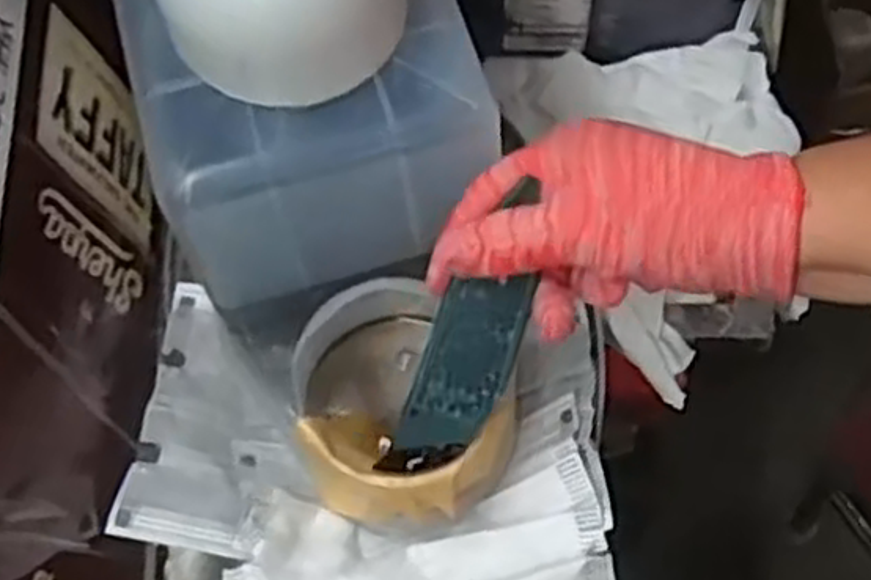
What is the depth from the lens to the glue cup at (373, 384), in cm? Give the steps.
Opposite edges: (403, 279), (403, 530)
Actual span across the view ≈ 11.3 cm
Span in the image = 530 - 279 = 251 px
Focal length ≈ 1070 px
Distance = focal length · actual span / span in the image = 1070 · 11.3 / 251 = 48.2 cm
